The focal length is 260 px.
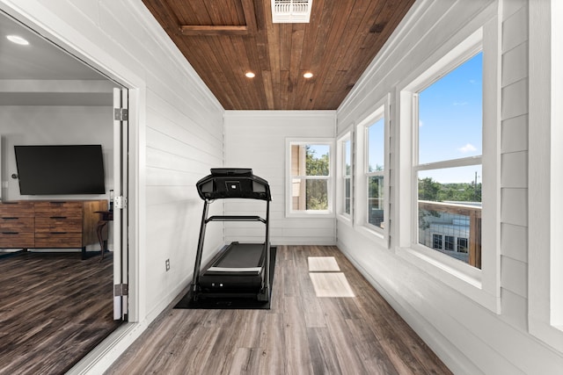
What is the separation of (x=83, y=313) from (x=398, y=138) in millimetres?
3409

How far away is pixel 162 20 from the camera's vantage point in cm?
233

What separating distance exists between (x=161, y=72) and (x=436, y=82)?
2518 mm

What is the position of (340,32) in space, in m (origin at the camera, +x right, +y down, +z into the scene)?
(0.57, -1.50, 2.49)

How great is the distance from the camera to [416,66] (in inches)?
83.8

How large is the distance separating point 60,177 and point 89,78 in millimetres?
1962

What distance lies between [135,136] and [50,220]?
11.7 ft

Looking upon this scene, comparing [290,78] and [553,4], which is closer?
[553,4]

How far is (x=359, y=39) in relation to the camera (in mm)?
2617

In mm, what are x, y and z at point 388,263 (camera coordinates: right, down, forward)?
(1132, 801, 2725)

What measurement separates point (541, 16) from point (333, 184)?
13.8ft

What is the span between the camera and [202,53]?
2908mm

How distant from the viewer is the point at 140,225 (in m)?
2.17

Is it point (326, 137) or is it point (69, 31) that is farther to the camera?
point (326, 137)

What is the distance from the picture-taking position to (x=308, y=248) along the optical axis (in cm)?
506

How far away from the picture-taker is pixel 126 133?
2152 mm

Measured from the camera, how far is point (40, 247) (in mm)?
4309

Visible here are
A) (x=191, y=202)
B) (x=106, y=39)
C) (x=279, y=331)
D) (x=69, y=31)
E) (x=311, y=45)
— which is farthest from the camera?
(x=191, y=202)

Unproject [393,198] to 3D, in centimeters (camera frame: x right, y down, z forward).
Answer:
(111, 11, 254)

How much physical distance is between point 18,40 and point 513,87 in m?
4.44

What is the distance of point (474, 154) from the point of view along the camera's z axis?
5.42 feet

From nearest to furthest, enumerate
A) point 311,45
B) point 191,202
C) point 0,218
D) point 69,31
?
point 69,31, point 311,45, point 191,202, point 0,218

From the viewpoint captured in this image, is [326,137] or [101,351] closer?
[101,351]
